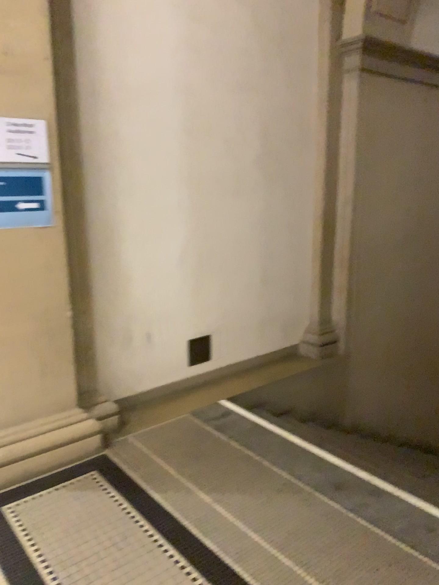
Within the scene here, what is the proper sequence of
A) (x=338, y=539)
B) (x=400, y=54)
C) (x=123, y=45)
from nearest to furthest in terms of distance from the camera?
(x=338, y=539) → (x=123, y=45) → (x=400, y=54)

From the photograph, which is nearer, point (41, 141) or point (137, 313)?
point (41, 141)

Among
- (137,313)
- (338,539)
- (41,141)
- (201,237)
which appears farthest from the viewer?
(201,237)

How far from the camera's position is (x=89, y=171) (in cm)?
291

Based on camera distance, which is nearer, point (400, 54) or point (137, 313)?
point (137, 313)

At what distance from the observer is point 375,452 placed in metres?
3.76

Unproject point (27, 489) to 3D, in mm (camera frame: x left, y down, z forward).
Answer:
(982, 1009, 2494)

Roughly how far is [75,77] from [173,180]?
0.87m

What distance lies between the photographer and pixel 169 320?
3.47 m

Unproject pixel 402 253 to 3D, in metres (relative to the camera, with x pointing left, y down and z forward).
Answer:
(-1.70, -0.35, 4.57)

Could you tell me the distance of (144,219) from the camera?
3205mm

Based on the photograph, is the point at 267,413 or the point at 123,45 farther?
the point at 267,413

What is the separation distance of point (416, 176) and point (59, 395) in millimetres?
3577

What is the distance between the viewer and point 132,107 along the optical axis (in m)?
3.02

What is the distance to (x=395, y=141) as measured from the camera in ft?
14.2

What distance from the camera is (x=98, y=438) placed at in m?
2.87

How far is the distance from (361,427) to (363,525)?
269 centimetres

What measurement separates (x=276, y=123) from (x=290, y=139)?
0.19m

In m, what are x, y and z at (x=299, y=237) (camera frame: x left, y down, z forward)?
(-0.68, -0.45, 4.18)

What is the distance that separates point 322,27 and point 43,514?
3.81 m

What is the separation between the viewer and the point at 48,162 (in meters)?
2.50

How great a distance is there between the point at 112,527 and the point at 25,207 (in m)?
1.57

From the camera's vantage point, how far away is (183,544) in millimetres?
2088
